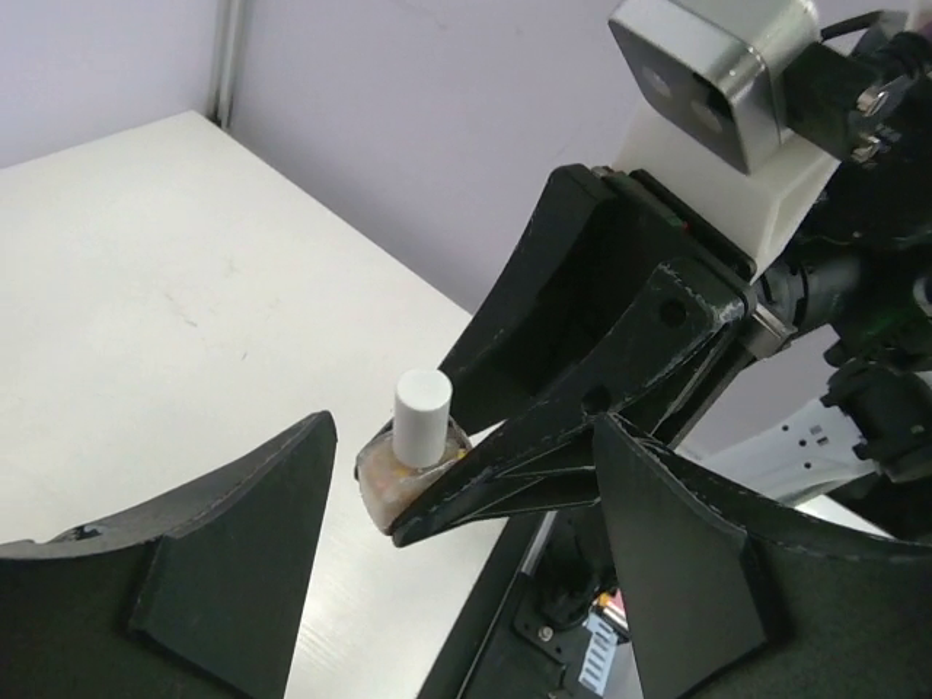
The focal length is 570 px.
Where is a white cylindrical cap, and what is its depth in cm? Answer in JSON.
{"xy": [423, 392], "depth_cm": 16.1}
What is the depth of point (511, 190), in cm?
75.2
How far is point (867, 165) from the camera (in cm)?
17.8
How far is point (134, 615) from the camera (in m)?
0.062
